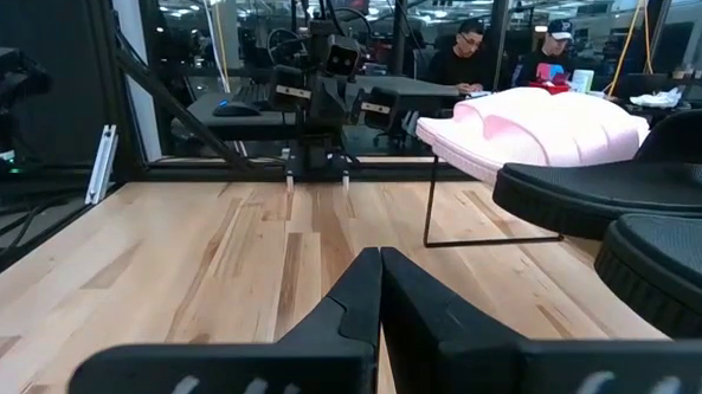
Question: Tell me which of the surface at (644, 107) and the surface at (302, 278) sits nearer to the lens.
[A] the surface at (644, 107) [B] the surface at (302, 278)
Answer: B

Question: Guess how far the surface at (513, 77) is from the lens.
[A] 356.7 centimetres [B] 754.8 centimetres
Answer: A

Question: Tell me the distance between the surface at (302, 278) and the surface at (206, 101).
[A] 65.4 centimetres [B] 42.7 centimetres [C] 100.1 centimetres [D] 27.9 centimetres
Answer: C

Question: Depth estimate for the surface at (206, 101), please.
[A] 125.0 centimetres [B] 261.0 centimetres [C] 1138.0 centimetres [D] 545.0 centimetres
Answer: A

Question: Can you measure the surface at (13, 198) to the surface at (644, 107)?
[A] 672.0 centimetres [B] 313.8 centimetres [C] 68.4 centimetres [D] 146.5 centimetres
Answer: B

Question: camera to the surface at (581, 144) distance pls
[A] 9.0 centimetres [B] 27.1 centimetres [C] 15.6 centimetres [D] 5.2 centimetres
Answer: B

